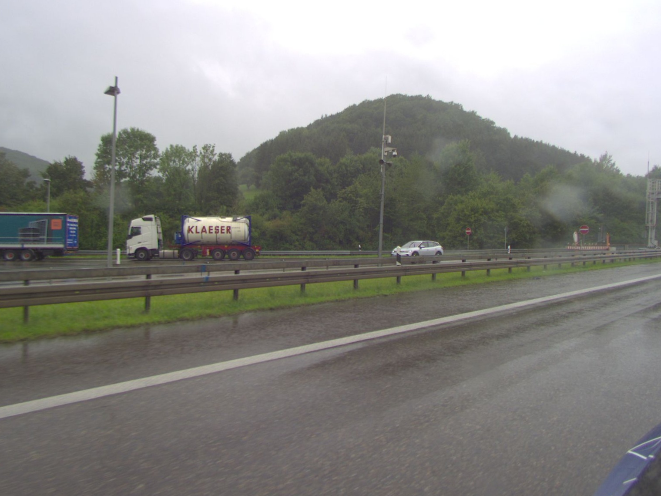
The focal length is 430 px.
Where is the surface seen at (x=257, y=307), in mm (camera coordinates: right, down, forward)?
(-1541, 1196, 8983)

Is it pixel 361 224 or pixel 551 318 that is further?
pixel 361 224

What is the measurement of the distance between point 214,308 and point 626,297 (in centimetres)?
1054

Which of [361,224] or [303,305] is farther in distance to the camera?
[361,224]

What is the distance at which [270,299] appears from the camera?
968 cm

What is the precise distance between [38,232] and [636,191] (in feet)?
312

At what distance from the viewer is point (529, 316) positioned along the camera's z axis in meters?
8.68

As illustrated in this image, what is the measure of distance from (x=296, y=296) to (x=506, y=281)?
10.1m

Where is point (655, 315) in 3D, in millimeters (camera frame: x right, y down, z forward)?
(6508, 1303, 9309)

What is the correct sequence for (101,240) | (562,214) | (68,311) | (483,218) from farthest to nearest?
(101,240) > (562,214) > (483,218) > (68,311)

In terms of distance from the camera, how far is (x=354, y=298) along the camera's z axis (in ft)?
35.9

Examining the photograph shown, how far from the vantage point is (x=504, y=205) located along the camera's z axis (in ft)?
194

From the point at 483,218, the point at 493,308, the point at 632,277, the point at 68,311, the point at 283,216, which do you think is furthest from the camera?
the point at 283,216

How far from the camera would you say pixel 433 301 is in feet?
35.2

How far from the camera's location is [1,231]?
3386 cm

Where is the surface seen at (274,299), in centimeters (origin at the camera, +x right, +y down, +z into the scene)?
(-130, 114, 984)

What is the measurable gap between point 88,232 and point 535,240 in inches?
2503

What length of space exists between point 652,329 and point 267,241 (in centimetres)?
6800

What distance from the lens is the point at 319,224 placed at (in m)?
77.5

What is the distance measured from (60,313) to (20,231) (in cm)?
3311

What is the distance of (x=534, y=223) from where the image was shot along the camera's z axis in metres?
57.4

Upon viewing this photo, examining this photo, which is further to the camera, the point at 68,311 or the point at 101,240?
the point at 101,240

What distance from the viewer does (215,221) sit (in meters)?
37.3
